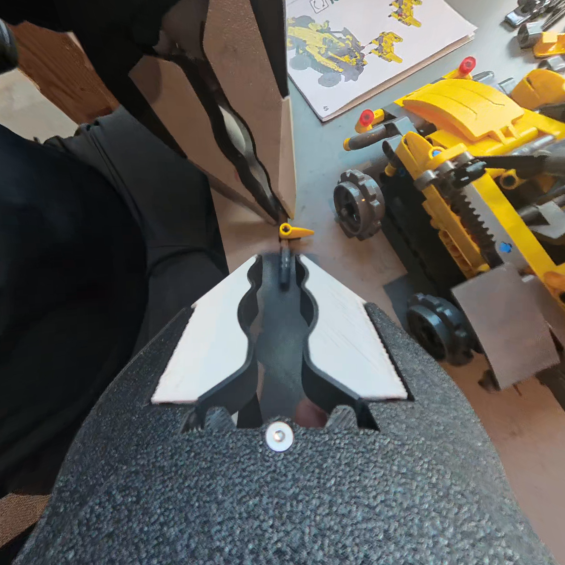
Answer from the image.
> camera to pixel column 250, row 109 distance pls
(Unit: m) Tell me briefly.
The z-distance from the camera to pixel column 250, row 109 is 0.113 meters.
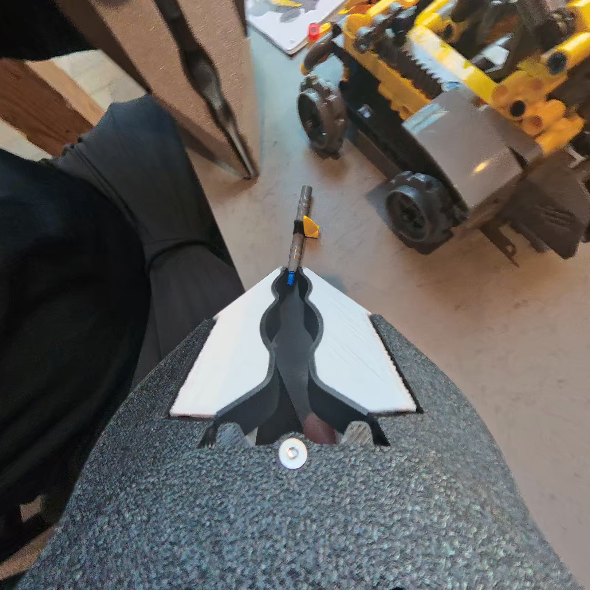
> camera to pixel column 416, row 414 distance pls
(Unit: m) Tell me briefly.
The z-distance from the camera to pixel column 416, row 414 is 0.064 meters.
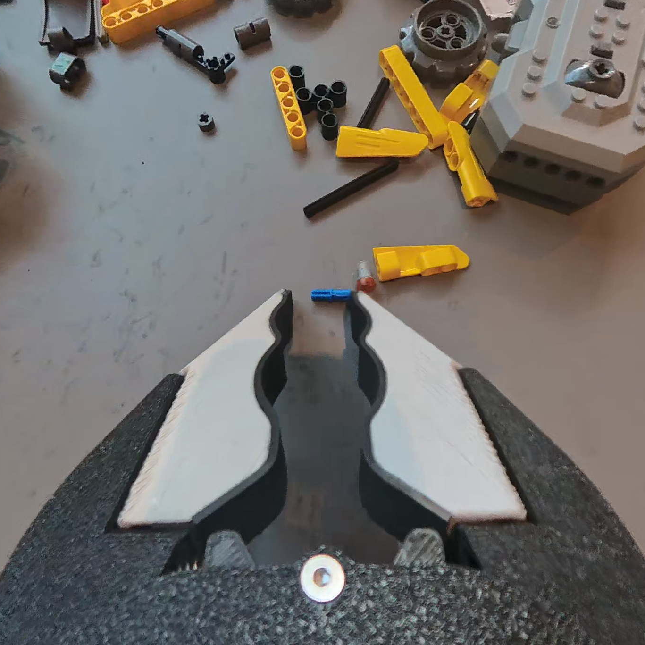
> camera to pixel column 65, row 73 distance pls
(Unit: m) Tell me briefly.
The z-distance from the camera to pixel column 65, row 73 is 0.177 meters.
